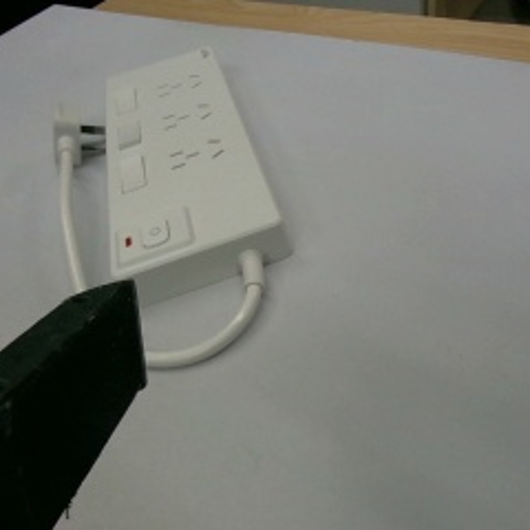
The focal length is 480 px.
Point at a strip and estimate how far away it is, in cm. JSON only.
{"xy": [182, 175], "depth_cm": 26.4}
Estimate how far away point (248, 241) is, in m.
0.23
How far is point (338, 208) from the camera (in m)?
0.27
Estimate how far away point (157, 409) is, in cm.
20.3
